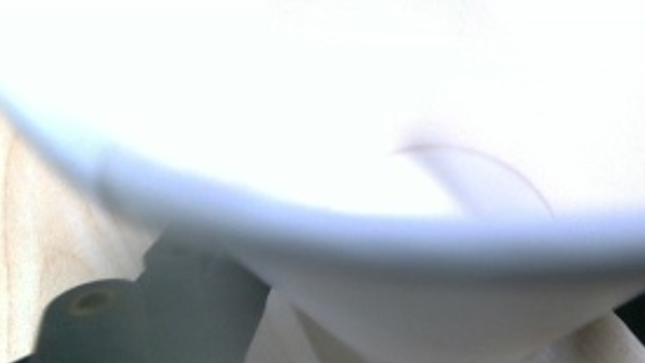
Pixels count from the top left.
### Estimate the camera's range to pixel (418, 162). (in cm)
That's 10.4 cm.

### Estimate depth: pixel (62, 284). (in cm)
Maybe 12.3 cm.

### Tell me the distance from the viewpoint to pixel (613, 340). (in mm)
Approximately 96 mm.

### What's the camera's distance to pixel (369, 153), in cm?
10.6 cm.

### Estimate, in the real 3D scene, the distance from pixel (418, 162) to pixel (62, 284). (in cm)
Somewhere around 8.5 cm.

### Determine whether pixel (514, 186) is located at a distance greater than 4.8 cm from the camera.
yes

